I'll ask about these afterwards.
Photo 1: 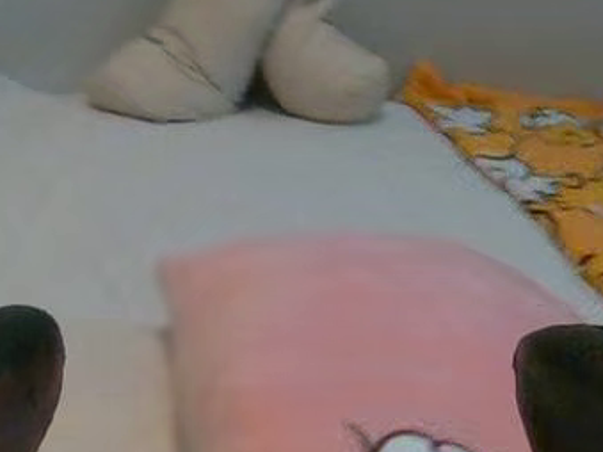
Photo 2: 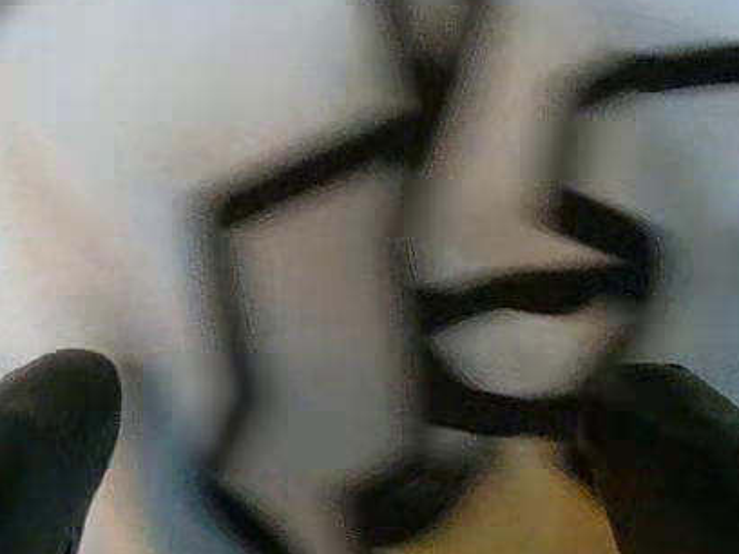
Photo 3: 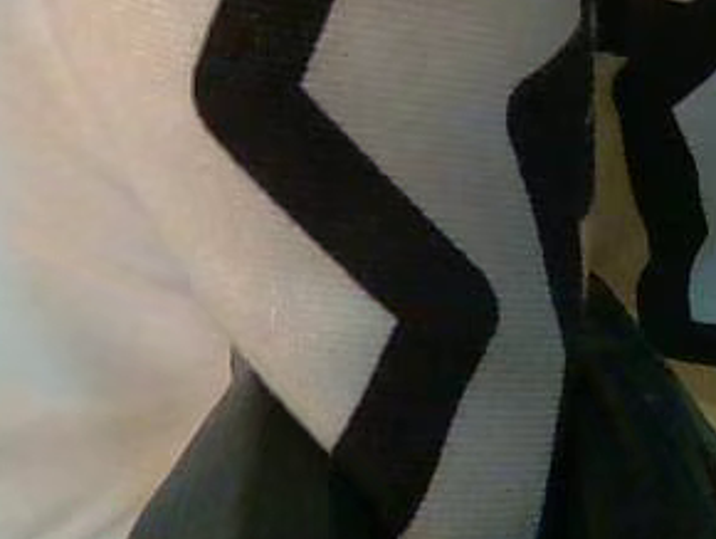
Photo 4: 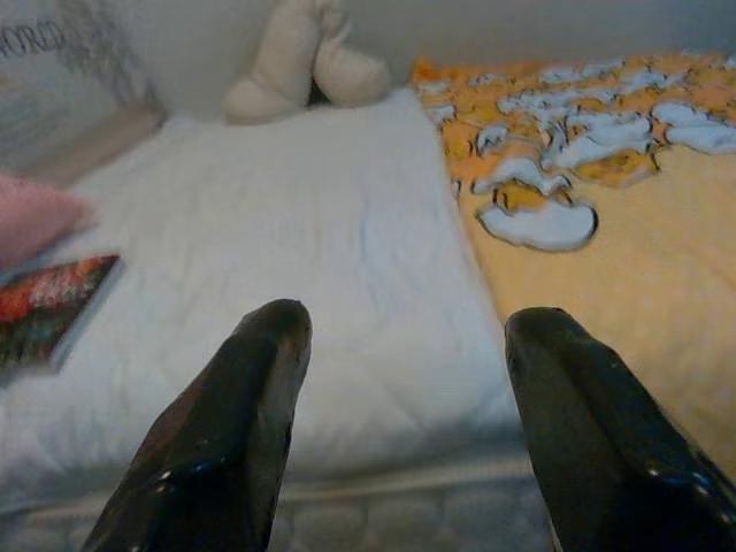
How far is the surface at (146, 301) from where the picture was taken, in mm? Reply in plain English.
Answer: Maybe 543 mm.
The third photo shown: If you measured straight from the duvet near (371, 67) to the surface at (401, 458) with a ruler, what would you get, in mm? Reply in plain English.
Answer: About 24 mm.
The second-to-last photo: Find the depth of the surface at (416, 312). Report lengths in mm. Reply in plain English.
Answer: 60 mm from the camera.
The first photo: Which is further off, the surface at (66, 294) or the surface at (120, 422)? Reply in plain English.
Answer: I think the surface at (66, 294).
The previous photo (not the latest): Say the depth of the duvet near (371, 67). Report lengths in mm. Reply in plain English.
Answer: 58 mm from the camera.
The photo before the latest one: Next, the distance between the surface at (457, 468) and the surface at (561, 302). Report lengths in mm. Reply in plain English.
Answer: Best guess: 12 mm.
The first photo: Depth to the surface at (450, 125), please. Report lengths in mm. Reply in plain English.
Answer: 1149 mm or so.
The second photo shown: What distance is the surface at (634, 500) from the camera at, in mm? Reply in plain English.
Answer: The surface at (634, 500) sits about 89 mm away.
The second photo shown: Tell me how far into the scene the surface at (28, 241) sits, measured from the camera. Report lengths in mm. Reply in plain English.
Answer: It's roughly 108 mm from the lens.
